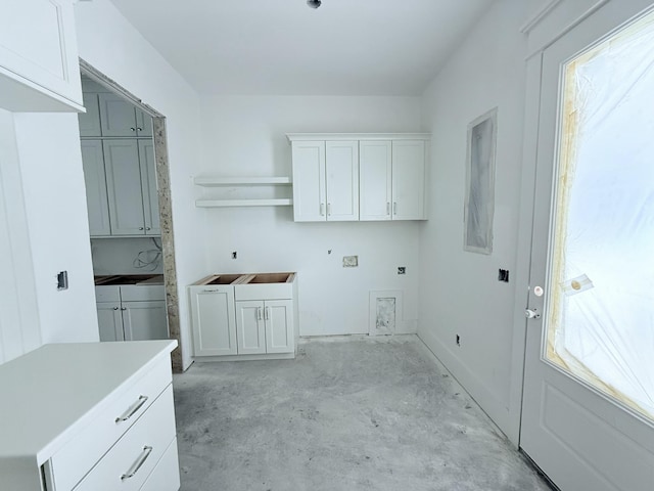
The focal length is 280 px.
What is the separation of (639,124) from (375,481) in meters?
2.08

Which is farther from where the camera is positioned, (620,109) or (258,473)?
(258,473)

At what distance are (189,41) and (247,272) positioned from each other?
2.33 metres

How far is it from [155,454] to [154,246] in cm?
255

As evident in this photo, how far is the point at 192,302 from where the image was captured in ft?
9.29

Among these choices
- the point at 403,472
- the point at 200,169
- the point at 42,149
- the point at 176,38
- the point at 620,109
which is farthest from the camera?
the point at 200,169

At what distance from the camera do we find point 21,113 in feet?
4.15

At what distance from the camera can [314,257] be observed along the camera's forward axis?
11.3 ft

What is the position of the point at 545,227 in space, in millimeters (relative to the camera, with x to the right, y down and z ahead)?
(1160, -95, 1464)

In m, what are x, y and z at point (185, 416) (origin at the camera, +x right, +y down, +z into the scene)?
(-1.08, 1.30, 2.10)

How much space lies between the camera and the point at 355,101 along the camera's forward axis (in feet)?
10.8

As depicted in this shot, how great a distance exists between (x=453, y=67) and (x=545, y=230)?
1.84 metres

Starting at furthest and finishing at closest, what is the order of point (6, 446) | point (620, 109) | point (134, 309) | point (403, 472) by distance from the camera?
point (134, 309) → point (403, 472) → point (620, 109) → point (6, 446)

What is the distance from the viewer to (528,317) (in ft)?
5.14

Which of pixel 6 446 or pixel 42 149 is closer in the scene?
pixel 6 446

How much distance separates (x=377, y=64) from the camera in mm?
2627

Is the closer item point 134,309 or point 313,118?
point 134,309

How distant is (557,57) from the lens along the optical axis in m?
1.38

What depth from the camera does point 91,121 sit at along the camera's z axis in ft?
9.16

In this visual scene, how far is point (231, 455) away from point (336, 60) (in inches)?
126

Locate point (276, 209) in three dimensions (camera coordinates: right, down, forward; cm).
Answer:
(-62, -44, 336)

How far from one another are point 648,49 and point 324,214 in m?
2.43

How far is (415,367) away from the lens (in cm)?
273
